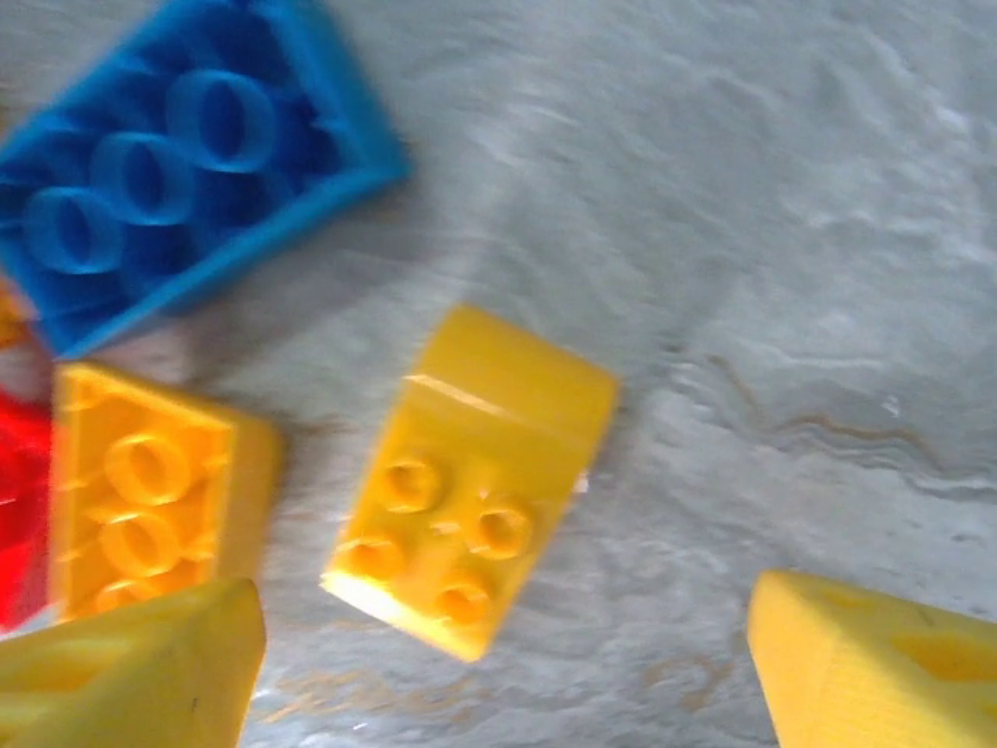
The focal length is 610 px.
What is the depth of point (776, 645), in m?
0.087
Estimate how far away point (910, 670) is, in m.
0.062
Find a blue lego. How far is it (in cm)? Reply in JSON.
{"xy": [229, 125], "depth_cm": 9.3}
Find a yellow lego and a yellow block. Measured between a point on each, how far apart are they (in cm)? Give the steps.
Yellow lego: at (500, 419), depth ≈ 9.6 cm
Yellow block: at (164, 474), depth ≈ 10.7 cm
Gap across the image ≈ 6.1 cm
Depth gap = 10.7 - 9.6 = 1.1 cm
Distance = √(gap across the image² + depth gap²) = √(6.1² + 1.1²) = 6.2 cm
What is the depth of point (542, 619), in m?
0.124
